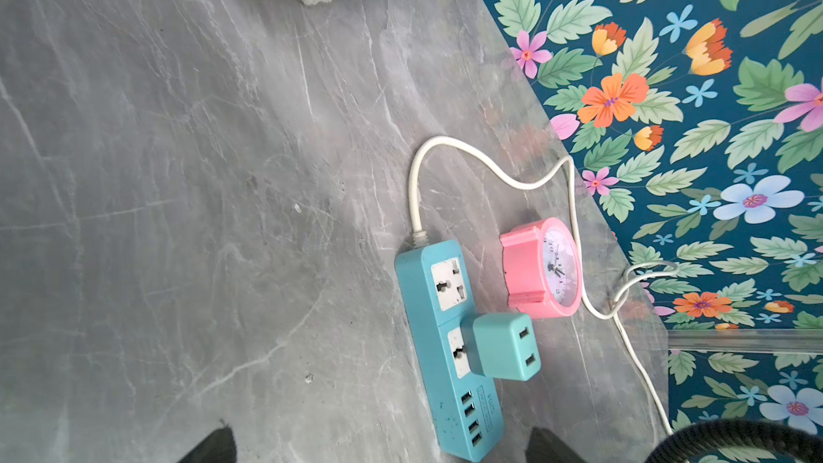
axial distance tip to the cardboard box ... Cardboard box not visible.
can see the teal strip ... Yes.
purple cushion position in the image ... Purple cushion not found.
